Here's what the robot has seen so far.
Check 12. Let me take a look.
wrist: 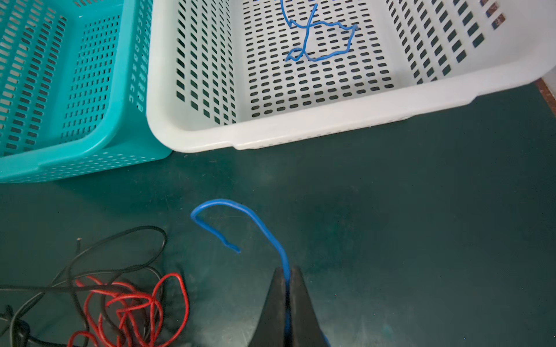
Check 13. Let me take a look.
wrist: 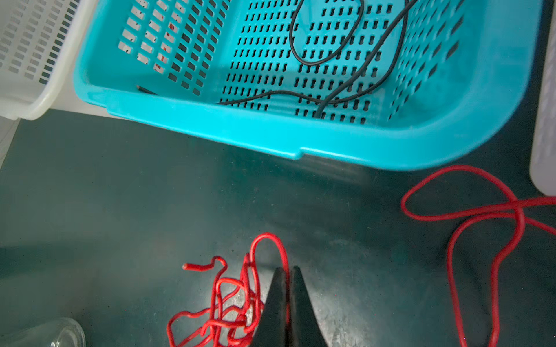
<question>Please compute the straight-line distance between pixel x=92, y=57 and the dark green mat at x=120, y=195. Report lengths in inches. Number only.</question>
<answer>7.1</answer>
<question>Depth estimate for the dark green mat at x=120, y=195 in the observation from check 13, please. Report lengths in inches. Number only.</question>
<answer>10.5</answer>
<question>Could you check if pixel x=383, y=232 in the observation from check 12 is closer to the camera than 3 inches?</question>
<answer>No.</answer>
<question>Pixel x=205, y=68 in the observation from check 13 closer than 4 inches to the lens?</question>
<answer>No.</answer>
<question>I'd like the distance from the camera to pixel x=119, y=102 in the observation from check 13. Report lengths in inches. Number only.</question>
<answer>4.9</answer>
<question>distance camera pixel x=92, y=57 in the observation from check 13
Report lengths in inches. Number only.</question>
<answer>6.0</answer>
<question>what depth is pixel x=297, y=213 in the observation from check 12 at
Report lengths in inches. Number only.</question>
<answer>8.1</answer>
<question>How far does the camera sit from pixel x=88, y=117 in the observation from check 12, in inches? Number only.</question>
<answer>11.0</answer>
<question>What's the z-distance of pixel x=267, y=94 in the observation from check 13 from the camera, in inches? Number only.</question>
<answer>8.2</answer>
